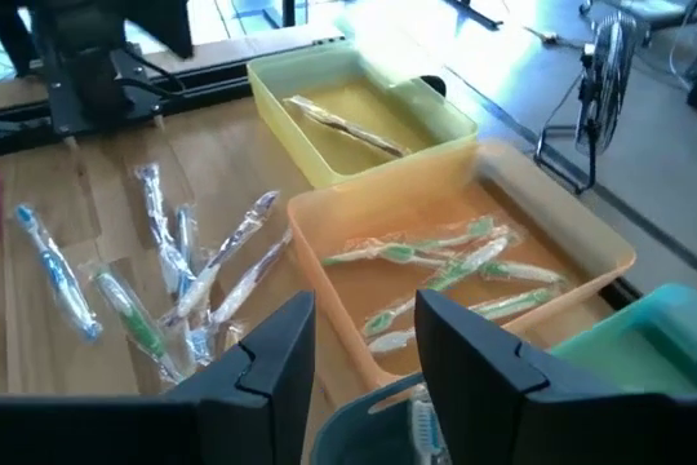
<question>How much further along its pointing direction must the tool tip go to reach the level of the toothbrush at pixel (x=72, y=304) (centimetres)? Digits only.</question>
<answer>21.3</answer>
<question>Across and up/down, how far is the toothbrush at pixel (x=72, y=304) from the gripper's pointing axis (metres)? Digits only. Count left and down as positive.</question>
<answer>[0.232, 0.126]</answer>
